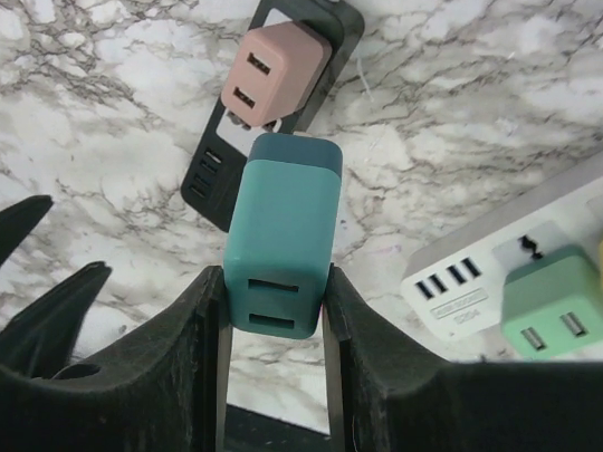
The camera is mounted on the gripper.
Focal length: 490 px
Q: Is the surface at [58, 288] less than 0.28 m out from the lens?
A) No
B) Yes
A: B
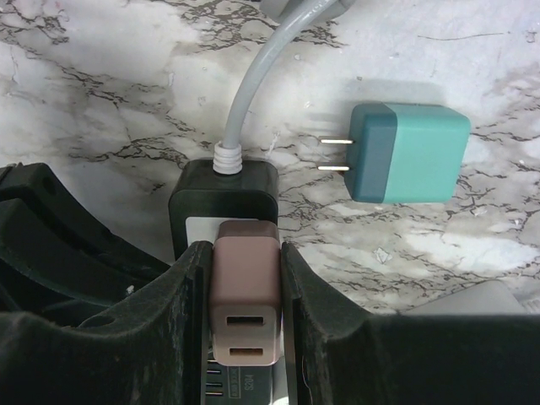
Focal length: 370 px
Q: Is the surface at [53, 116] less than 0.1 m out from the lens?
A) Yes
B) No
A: B
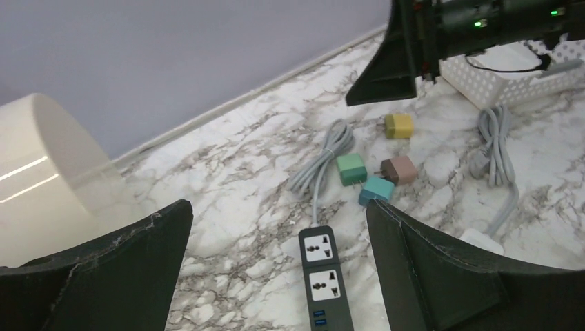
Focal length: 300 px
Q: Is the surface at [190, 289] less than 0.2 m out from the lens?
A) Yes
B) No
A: B
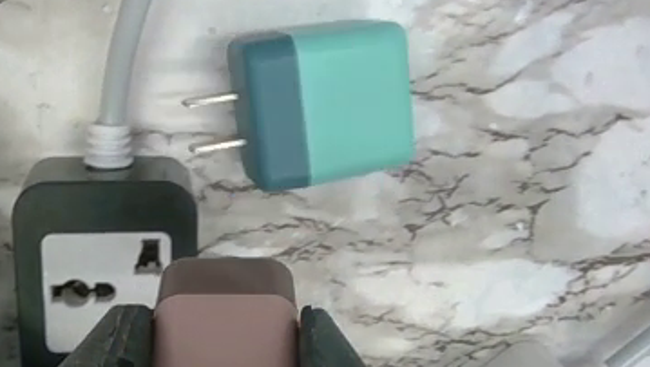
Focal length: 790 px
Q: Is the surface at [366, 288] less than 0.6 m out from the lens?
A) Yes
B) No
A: A
